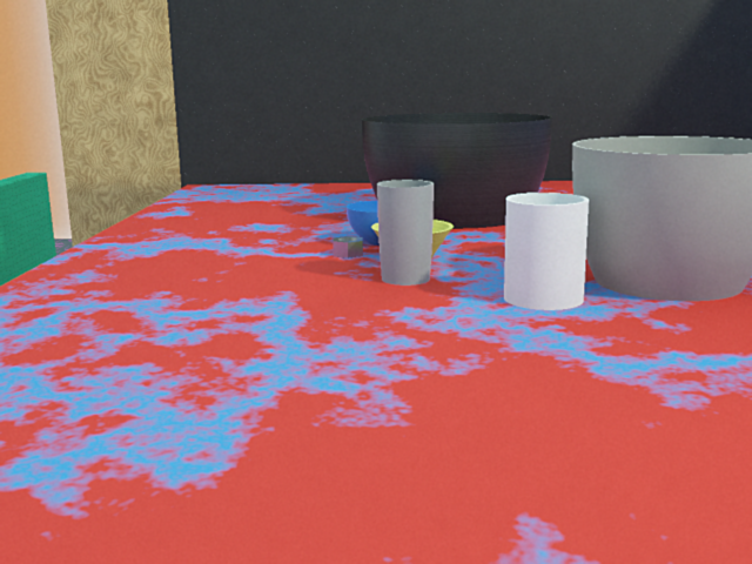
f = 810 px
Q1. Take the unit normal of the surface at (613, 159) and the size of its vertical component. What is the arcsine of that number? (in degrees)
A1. 1°

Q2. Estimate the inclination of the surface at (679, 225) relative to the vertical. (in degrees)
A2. 10°

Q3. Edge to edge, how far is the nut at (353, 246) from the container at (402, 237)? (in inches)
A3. 3.4 inches

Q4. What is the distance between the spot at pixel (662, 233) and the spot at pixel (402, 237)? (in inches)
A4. 8.9 inches

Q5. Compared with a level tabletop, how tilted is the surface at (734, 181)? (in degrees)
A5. 87°

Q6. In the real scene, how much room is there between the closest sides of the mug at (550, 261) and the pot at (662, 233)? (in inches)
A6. 0.5 inches

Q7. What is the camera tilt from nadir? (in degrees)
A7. 75°

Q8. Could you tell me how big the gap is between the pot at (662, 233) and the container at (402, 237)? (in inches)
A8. 5.0 inches

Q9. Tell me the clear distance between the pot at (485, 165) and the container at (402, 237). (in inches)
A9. 8.0 inches

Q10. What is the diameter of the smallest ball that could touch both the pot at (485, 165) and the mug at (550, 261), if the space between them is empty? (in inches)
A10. 9.1 inches

